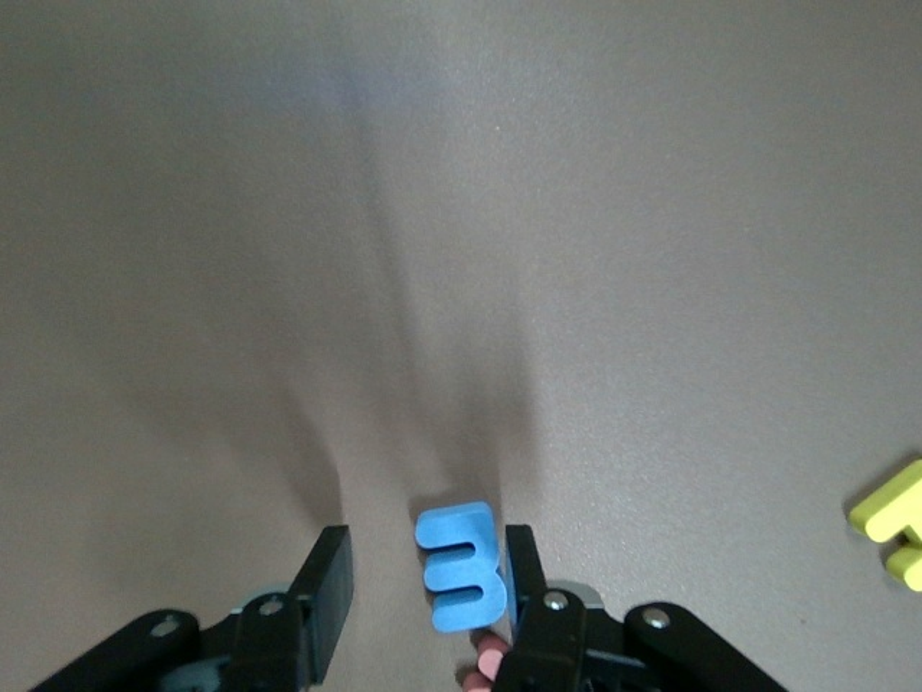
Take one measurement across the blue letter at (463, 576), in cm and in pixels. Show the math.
Real size ≈ 3.8 cm
Endpoints: (450, 507), (473, 627)
Size in the image = √((473 - 450)² + (627 - 507)²) = 122 px
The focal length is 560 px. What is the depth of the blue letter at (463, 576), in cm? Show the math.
Depth = focal length · real size / size in the image = 560 · 3.8 / 122 = 17.4 cm
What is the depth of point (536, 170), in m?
0.167
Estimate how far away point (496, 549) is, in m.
0.169
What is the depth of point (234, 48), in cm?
16.3
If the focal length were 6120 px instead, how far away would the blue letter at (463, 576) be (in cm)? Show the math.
Depth = focal length · real size / size in the image = 6120 · 3.8 / 122 = 190.6 cm
